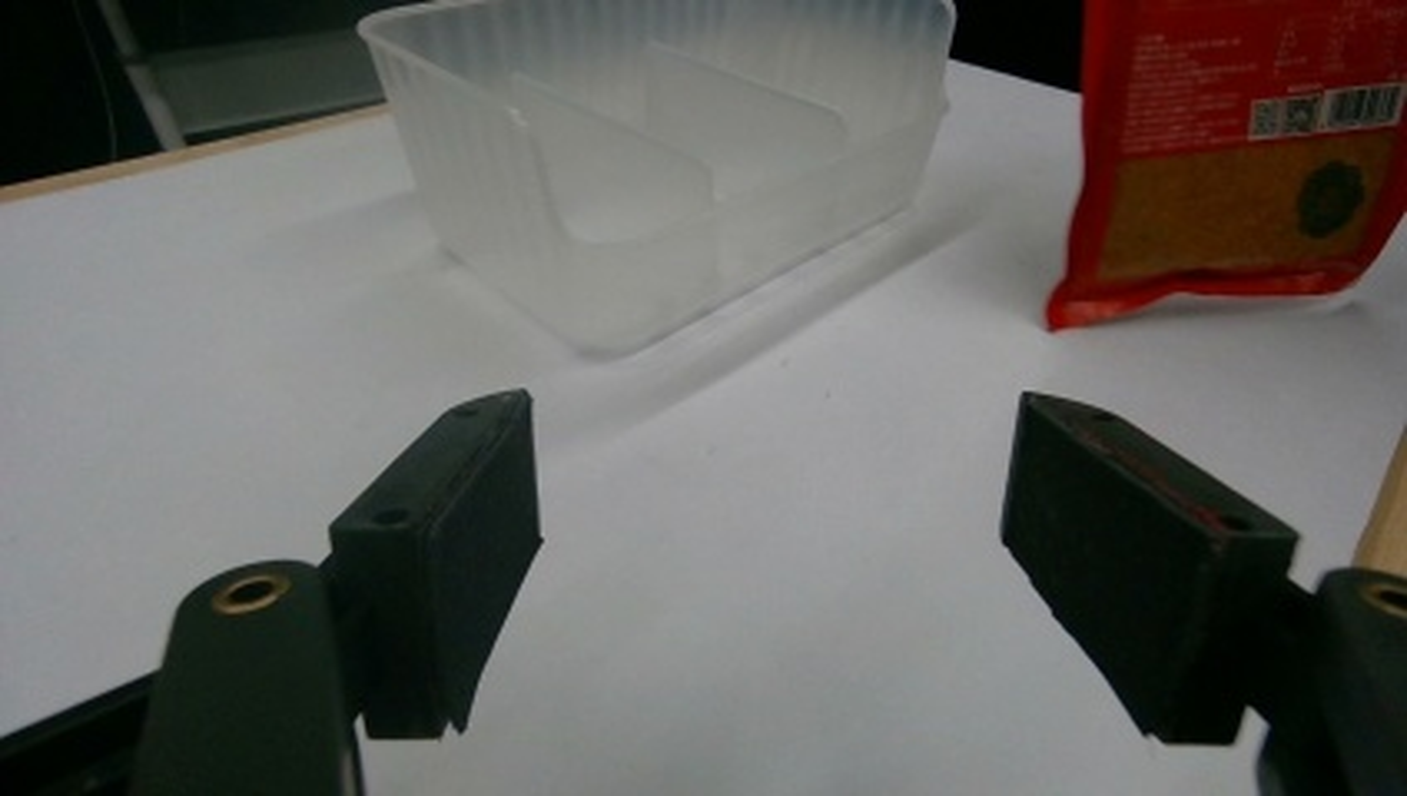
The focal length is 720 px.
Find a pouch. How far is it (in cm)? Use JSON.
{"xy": [1236, 164], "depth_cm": 27.6}
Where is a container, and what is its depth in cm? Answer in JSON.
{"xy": [665, 184], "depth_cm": 27.3}
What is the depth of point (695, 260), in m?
0.262
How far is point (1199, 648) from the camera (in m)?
0.069
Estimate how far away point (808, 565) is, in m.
0.205
